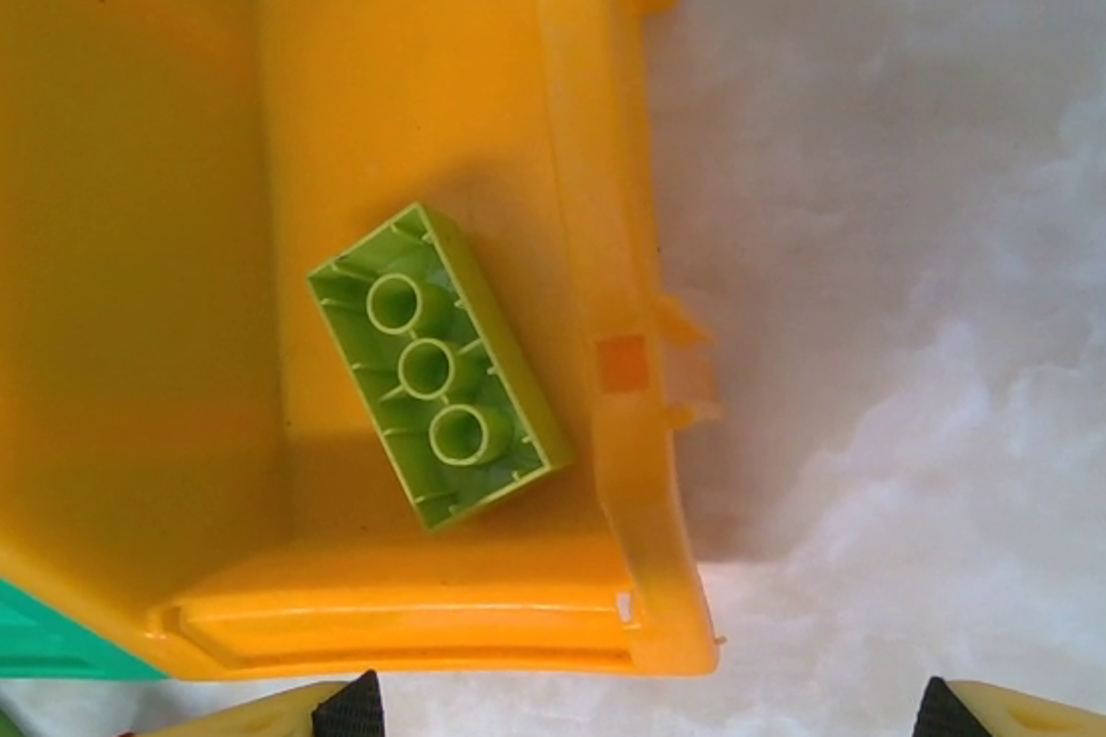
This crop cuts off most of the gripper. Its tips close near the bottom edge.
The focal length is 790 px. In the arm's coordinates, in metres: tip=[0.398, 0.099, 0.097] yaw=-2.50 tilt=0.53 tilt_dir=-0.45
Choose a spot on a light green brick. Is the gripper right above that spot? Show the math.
Light green brick: pixel (437, 367)
Where the gripper would land: (714, 628)
Gap right in the image ≈ -0.064 m
Gap up in the image ≈ 0.049 m
Image right, in the arm's axes = (cos(yaw), sin(yaw)) = (cos(-2.50), sin(-2.50)) = (-0.801, -0.598)
Image up, in the arm's axes = (-sin(yaw), cos(yaw)) = (0.598, -0.801)
Move = gap right × image right + gap up × image up = -0.064 × (-0.801, -0.598) + 0.049 × (0.598, -0.801) = (0.081, -0.001) m
Goal = tip + move = (0.398, 0.099) + (0.081, -0.001) = (0.479, 0.098) m
Distance to move = √(0.081² + (-0.001)²) = 0.081 m
Lined up (within 0.02 m)? 0.081 ≥ 0.02, so no
